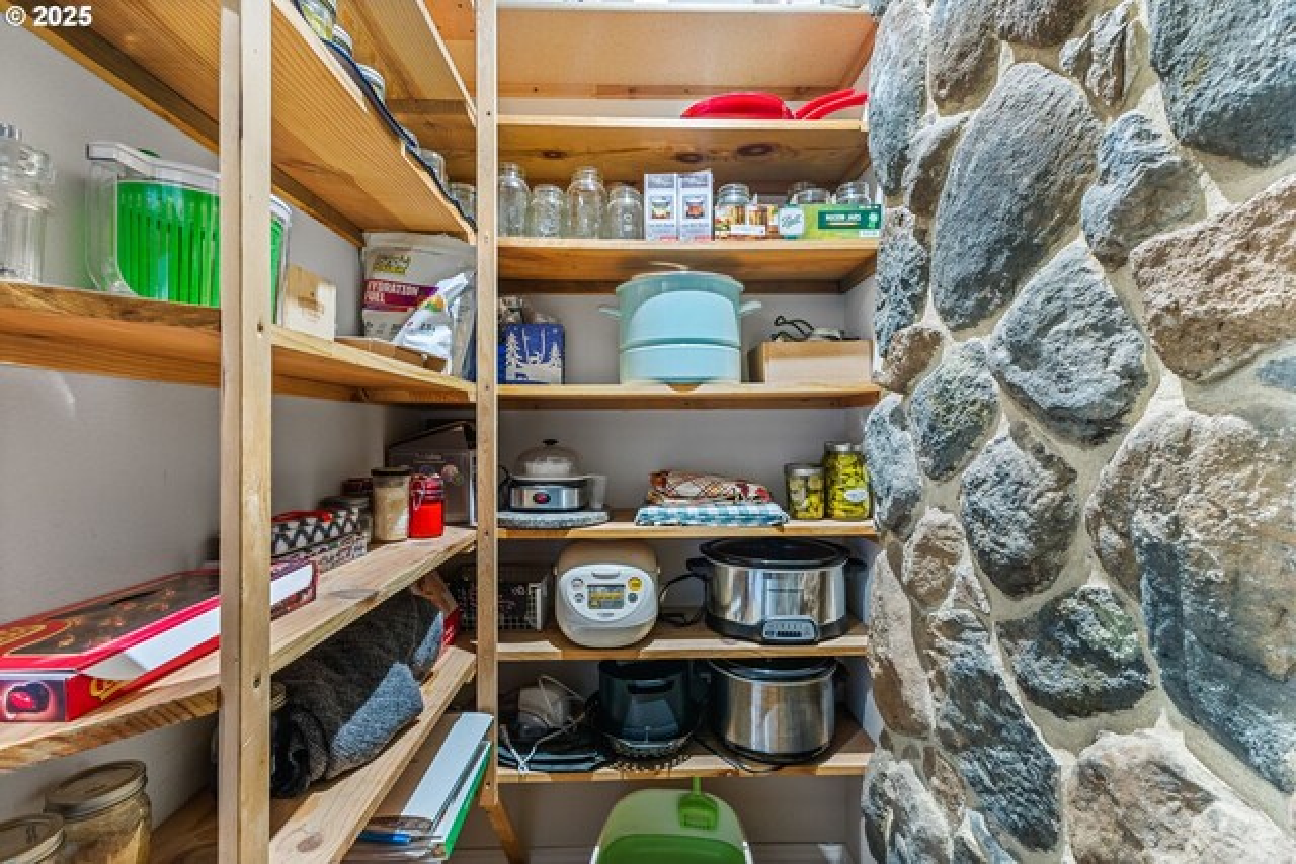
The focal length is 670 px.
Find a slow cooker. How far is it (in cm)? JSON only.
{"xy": [774, 589], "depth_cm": 160.3}
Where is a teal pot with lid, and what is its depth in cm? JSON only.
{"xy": [681, 310], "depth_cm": 157.6}
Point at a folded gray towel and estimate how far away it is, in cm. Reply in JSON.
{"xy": [355, 693], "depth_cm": 113.5}
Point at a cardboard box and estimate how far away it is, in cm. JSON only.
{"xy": [811, 363], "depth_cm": 165.5}
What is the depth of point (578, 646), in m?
1.609
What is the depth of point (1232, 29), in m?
0.691
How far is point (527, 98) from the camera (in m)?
1.909
